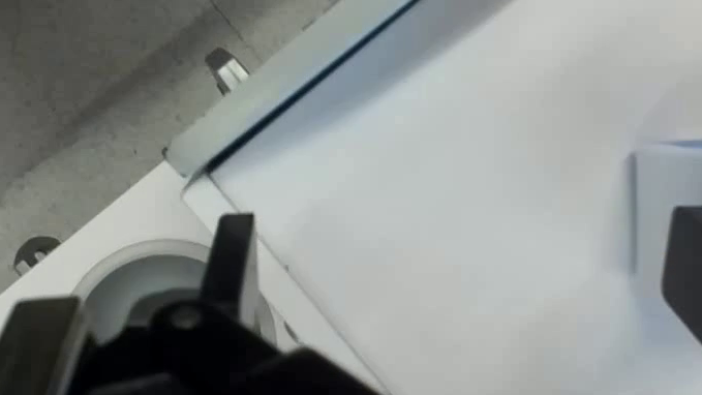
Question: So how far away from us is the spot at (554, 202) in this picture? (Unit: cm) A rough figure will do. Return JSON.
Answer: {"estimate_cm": 21}

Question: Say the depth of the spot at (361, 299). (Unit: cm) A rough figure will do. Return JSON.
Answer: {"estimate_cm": 21}

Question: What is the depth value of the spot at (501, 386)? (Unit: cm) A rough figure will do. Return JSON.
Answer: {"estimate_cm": 21}

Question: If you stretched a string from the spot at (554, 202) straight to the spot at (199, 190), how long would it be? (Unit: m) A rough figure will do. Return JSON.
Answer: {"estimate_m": 0.10}

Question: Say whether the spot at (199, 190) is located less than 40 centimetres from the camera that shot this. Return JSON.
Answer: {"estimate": true}

